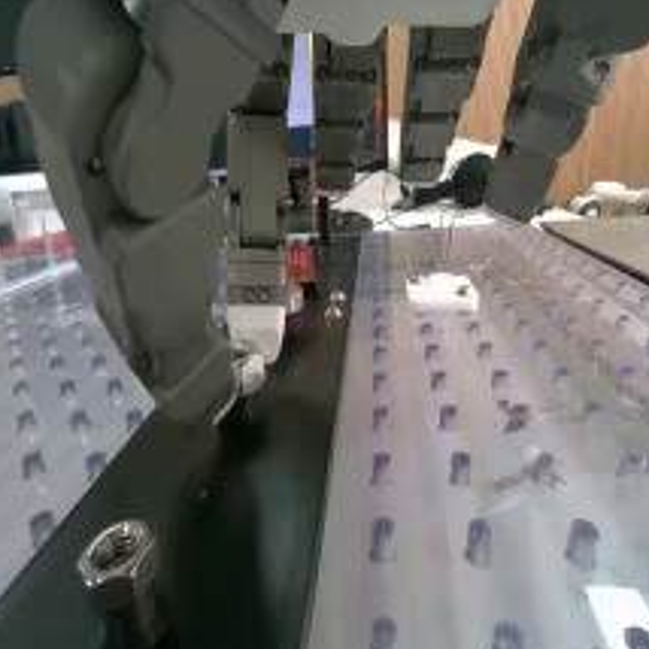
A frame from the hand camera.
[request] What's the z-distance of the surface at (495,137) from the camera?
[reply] The distance between the lens and the surface at (495,137) is 2317 millimeters.
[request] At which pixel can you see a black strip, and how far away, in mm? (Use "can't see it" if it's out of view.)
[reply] (213,520), 106 millimeters
